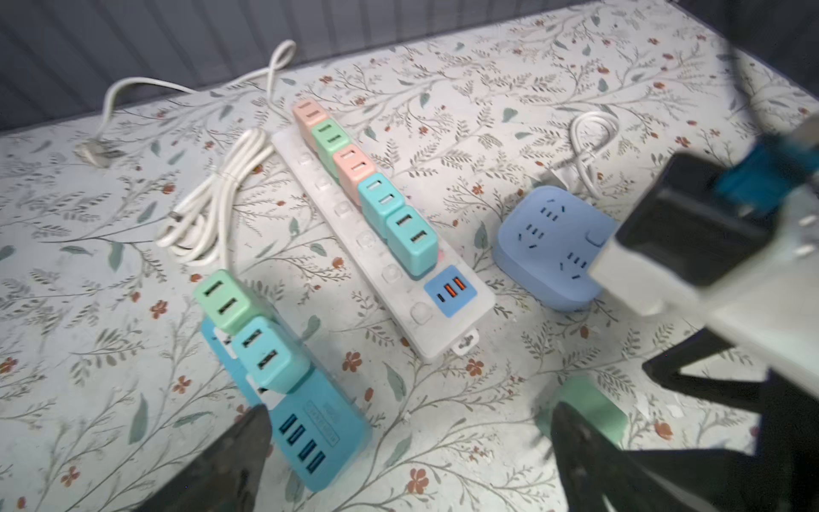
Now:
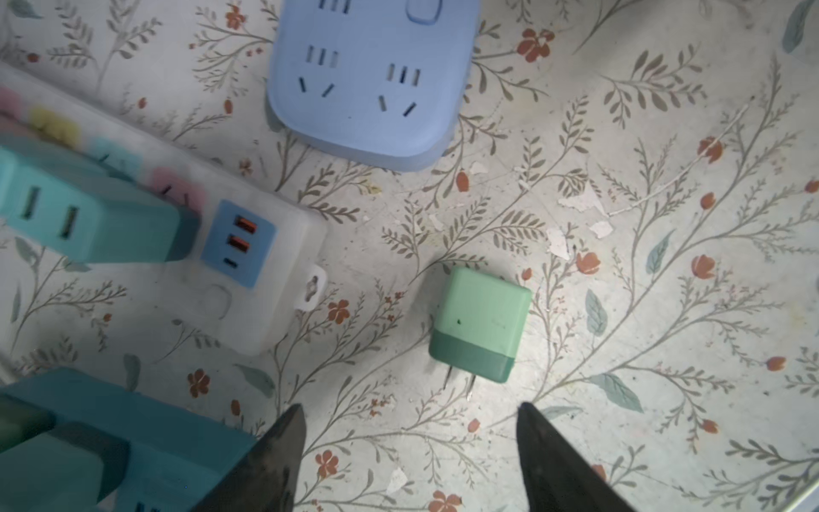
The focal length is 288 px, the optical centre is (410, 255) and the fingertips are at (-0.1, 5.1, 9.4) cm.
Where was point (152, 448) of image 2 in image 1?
[328, 381]
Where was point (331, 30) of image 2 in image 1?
[544, 224]
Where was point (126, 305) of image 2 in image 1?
[333, 287]
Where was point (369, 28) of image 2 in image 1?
[564, 232]
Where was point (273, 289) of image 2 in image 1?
[461, 325]
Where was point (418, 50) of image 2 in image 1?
[588, 254]
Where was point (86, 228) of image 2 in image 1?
[425, 243]
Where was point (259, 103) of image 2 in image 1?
[474, 231]
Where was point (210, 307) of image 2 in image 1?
[417, 314]
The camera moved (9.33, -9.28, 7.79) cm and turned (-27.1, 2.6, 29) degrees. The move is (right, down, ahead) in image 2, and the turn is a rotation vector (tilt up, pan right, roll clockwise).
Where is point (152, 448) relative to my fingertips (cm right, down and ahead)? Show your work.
Same point in image 1: (328, 381)
Lens distortion: small
Without the rotation = (328, 381) rotated by (27.1, -2.6, -29) degrees = (356, 267)
Parallax in x = 356 - 152 = 204 px
Pixels from centre = 356 - 410 = -54 px
Depth = (focal length * move right - pixels from centre * move ahead) / parallax = (288 * 9.33 - (-54) * 7.79) / 204 = (2687.04 - (-420.66)) / 204 = 3107.7 / 204 = 15.2 cm
Right of the camera: about -13.7 cm
Down from the camera: about 9.5 cm
Offset = (right, down, depth) - fingertips = (-13.7, 9.5, 15.2) - (-0.1, 5.1, 9.4) = (-13.6, 4.4, 5.8) cm
Between the fingers? no
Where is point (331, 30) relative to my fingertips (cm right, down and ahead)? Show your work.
Same point in image 1: (544, 224)
Lens distortion: small
Without the rotation = (544, 224) rotated by (27.1, -2.6, -29) degrees = (482, -5)
Parallax in x = 482 - 331 = 151 px
Pixels from centre = 482 - 410 = 72 px
Depth = (focal length * move right - pixels from centre * move ahead) / parallax = (288 * 9.33 - 72 * 7.79) / 151 = (2687.04 - 560.88) / 151 = 2126.16 / 151 = 14.1 cm
Right of the camera: about -3.9 cm
Down from the camera: about -10.4 cm
Offset = (right, down, depth) - fingertips = (-3.9, -10.4, 14.1) - (-0.1, 5.1, 9.4) = (-3.8, -15.5, 4.7) cm
Between the fingers? no
